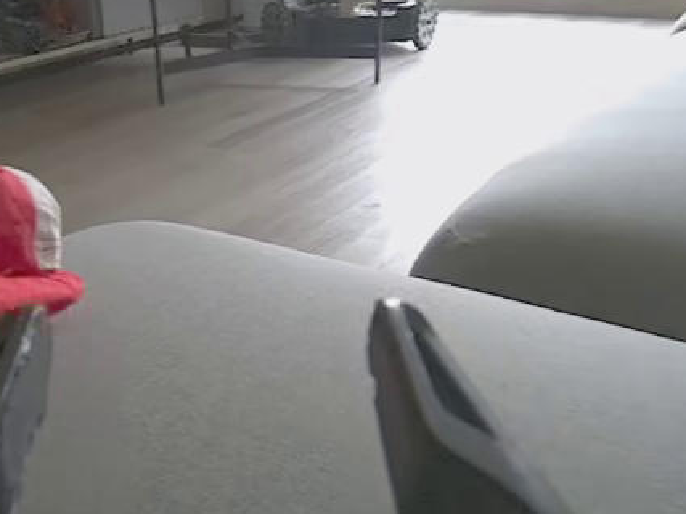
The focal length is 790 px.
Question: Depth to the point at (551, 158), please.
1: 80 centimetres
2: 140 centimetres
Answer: 1

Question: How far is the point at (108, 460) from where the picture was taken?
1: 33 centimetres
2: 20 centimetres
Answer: 1

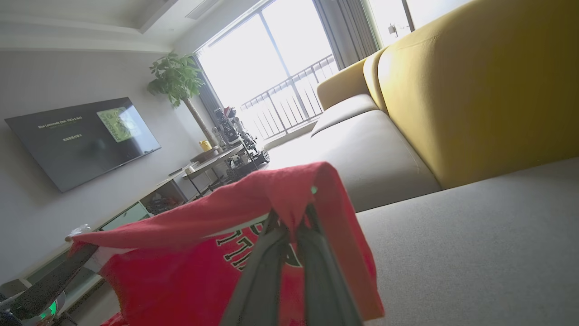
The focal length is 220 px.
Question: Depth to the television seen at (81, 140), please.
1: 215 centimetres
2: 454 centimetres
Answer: 1

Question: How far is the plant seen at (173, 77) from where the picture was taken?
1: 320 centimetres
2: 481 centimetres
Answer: 1

